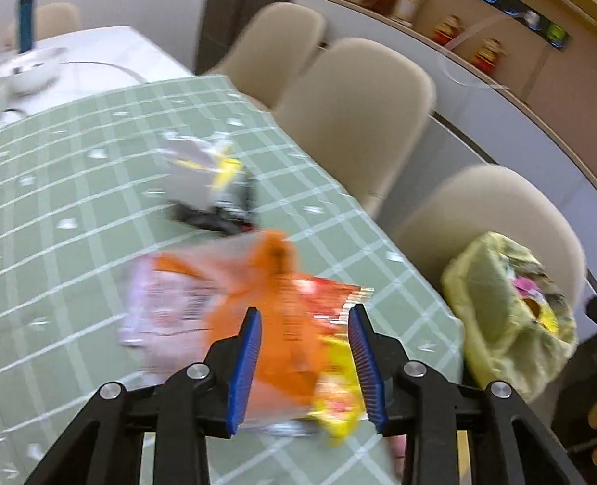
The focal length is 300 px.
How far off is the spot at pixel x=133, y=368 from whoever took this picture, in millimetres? 177mm or so.
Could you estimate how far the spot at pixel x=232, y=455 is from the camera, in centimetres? Close to 16cm.
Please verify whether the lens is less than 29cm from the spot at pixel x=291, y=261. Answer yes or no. yes
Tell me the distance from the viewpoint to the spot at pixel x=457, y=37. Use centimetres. I'd estimate 78cm.
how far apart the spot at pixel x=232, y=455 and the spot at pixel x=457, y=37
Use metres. I get 1.27m.
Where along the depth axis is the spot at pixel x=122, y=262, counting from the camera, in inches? Maybe 9in.
